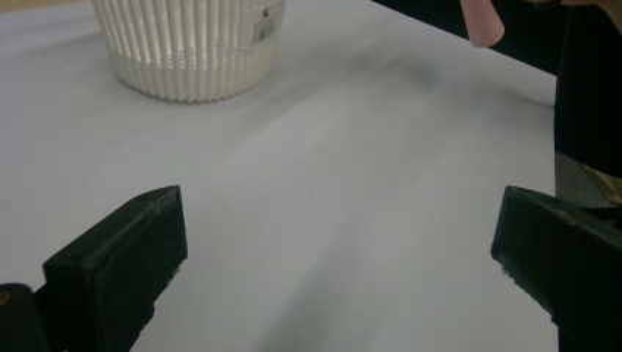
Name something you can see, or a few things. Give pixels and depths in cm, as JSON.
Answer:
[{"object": "basket", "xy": [192, 46], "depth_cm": 22.2}]

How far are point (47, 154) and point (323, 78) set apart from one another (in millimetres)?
242

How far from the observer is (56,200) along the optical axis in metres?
0.179

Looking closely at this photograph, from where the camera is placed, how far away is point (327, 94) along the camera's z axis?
0.315 meters

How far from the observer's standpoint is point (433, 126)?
0.315 m

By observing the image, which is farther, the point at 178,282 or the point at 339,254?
the point at 339,254

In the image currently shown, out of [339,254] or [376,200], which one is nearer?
[339,254]

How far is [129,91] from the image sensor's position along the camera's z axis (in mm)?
256

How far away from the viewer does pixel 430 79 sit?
0.386m

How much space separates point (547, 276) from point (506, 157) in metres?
0.272

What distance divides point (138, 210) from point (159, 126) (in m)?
0.187

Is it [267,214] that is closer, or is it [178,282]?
[178,282]

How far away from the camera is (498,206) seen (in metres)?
0.255

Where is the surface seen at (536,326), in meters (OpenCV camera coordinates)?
(0.134, 0.089, 0.188)

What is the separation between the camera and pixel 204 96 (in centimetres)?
25.5

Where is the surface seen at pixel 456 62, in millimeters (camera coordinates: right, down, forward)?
(203, -158, 440)

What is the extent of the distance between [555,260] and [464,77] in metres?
0.399

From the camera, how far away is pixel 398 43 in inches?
17.52
